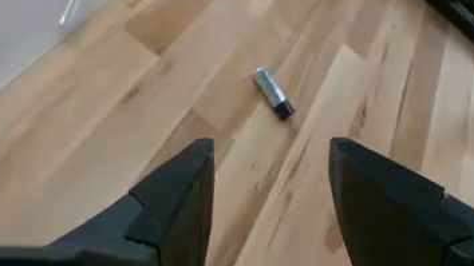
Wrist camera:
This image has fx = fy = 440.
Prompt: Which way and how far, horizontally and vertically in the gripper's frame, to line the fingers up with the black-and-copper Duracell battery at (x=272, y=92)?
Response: right 1.8 cm, down 8.0 cm

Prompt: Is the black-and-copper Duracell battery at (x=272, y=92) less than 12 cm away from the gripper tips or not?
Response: no

